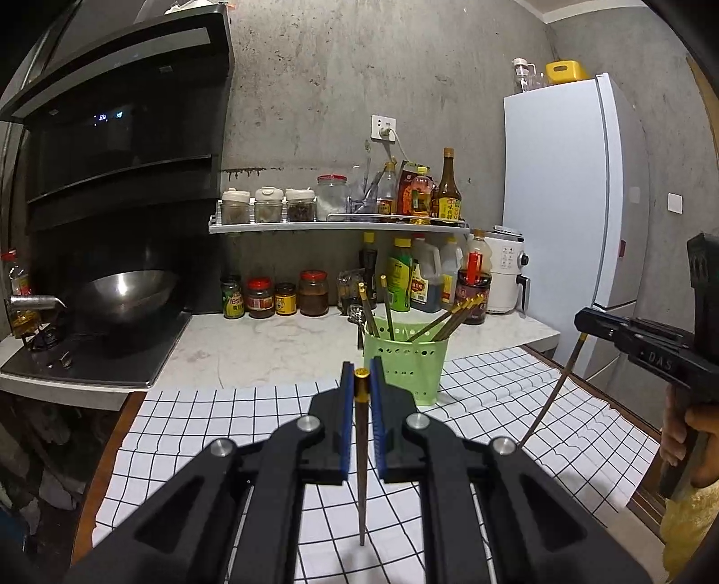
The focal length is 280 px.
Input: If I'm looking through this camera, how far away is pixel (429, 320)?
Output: Roughly 34.2 in from the viewpoint.
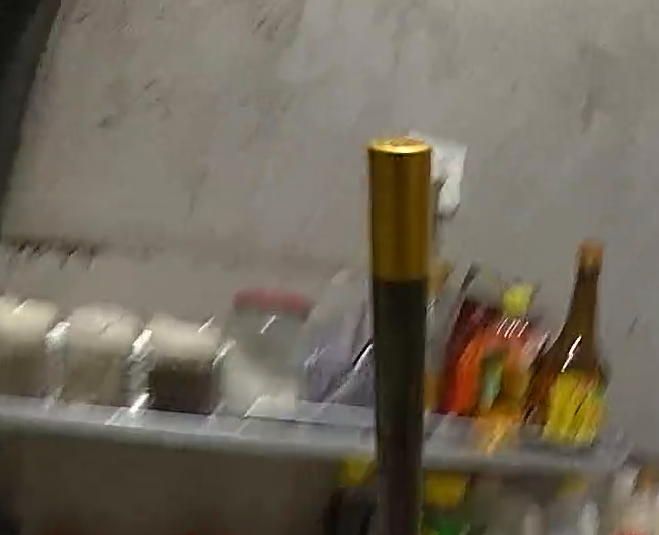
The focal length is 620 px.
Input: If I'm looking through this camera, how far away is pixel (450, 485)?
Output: Roughly 28.2 in from the viewpoint.
